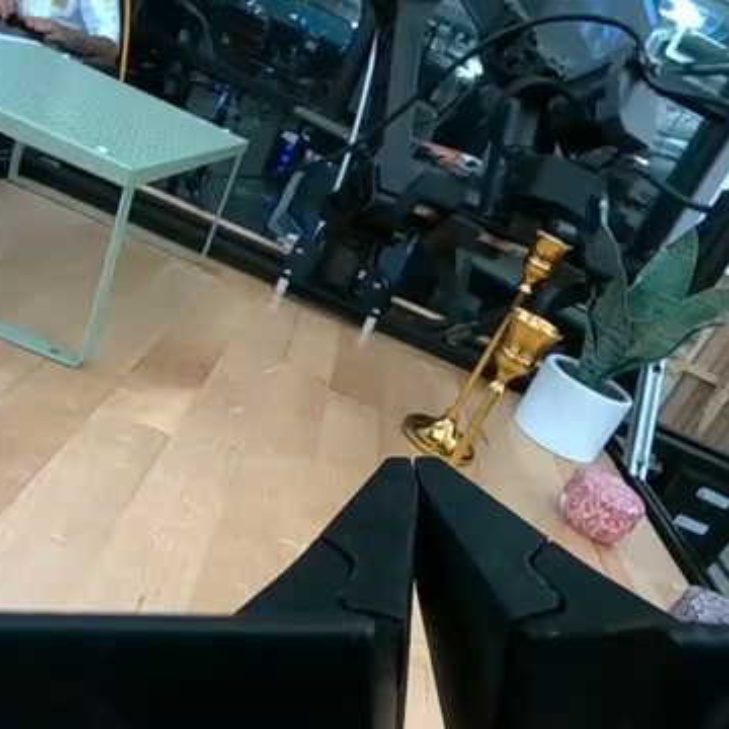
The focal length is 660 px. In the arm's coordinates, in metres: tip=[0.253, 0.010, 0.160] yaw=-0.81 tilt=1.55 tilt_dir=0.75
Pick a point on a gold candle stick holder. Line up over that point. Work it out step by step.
Gold candle stick holder: pixel (434, 434)
Where the gripper would land: below the picture
Offset right in the picture ≈ 0.137 m
Offset up in the picture ≈ 0.400 m
Picture right, in the arm's axes = (cos(yaw), sin(yaw)) = (cos(-0.81), sin(-0.81)) = (0.689, -0.724)
Picture up, in the arm's axes = (-sin(yaw), cos(yaw)) = (0.724, 0.689)
Move = offset right × picture right + offset up × picture up = 0.137 × (0.689, -0.724) + 0.400 × (0.724, 0.689) = (0.384, 0.176) m
Target = tip + move = (0.253, 0.010) + (0.384, 0.176) = (0.637, 0.186) m
Length of the move = √(0.384² + 0.176²) = 0.422 m
Lined up before moving (within 0.02 m)? 0.422 ≥ 0.02, so no
